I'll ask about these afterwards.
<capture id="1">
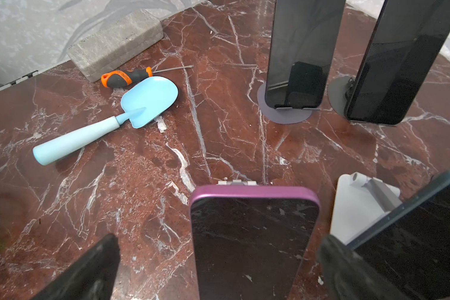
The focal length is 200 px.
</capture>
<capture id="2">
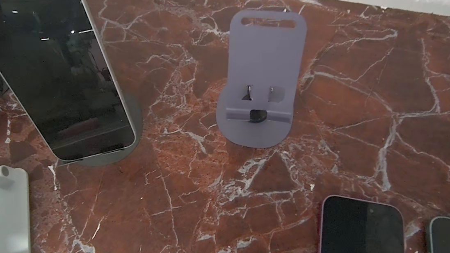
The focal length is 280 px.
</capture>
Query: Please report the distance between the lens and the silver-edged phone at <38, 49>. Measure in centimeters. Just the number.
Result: 19.0
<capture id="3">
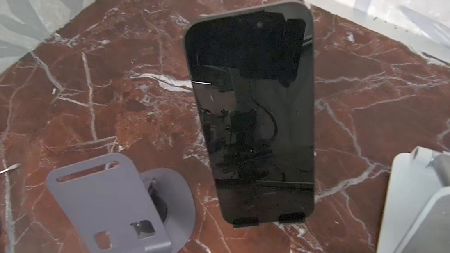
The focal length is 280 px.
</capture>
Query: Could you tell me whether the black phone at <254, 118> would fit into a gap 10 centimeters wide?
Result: yes
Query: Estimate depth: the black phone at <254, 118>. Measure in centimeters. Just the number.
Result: 17.4
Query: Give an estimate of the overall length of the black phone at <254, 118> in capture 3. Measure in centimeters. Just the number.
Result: 14.7
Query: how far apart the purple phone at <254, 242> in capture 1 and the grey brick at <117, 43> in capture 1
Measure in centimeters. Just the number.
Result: 36.0
